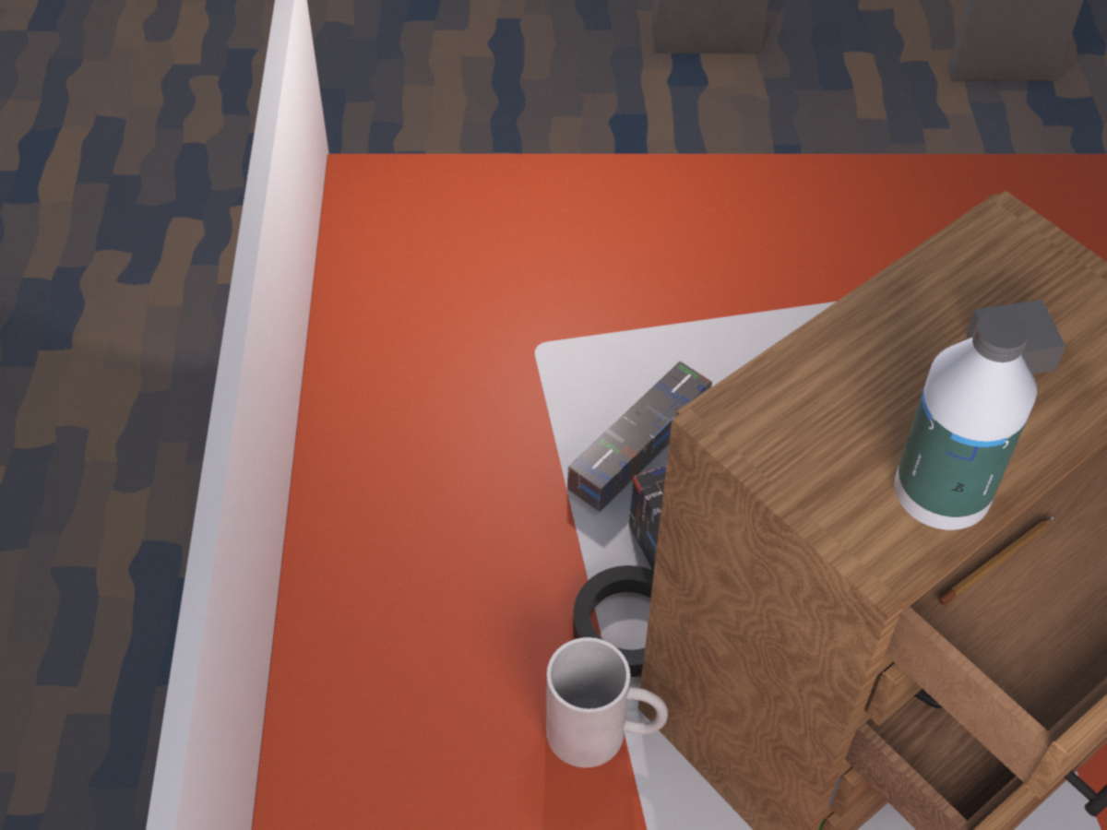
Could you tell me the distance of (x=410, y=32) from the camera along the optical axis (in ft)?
9.619

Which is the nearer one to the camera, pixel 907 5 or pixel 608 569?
pixel 608 569

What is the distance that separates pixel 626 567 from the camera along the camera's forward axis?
148.1 cm

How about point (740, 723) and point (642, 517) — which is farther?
point (642, 517)

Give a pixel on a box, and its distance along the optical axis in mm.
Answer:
(634,438), 1554 mm

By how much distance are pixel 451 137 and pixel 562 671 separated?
1.584m

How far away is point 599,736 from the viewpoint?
1.334 meters

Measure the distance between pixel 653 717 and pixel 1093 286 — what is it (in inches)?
21.57

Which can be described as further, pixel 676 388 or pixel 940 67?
pixel 940 67

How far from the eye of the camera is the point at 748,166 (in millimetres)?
1854

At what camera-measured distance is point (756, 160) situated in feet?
6.103

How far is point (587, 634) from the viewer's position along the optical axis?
1.436m

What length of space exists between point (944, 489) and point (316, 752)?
0.670 meters

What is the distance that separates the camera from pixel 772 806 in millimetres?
1284

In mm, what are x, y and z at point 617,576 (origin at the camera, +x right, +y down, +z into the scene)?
(62, 156, 1475)

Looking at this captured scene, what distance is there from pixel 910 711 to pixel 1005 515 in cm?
25.5

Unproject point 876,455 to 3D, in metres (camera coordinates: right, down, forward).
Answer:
(0.221, 0.027, 1.048)

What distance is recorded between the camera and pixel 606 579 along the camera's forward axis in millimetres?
1473

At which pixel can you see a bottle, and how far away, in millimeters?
[967, 424], 925 millimeters
